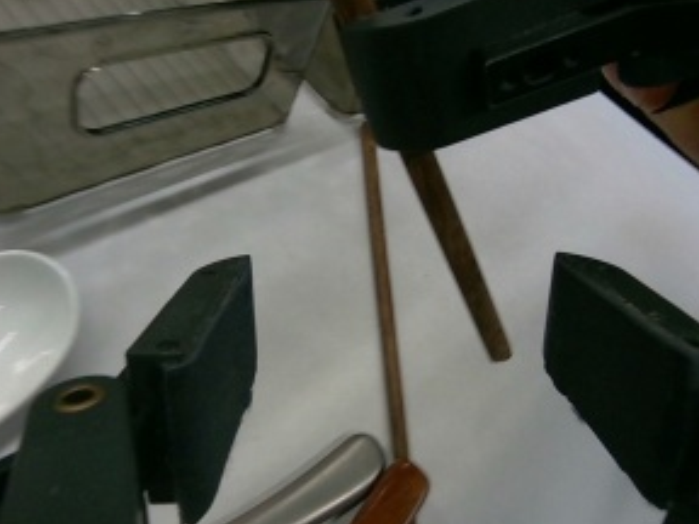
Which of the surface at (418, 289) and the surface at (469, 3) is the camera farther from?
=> The surface at (418, 289).
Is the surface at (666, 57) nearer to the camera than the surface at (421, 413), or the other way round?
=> The surface at (666, 57).
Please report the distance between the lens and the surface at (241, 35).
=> Approximately 0.199 m.
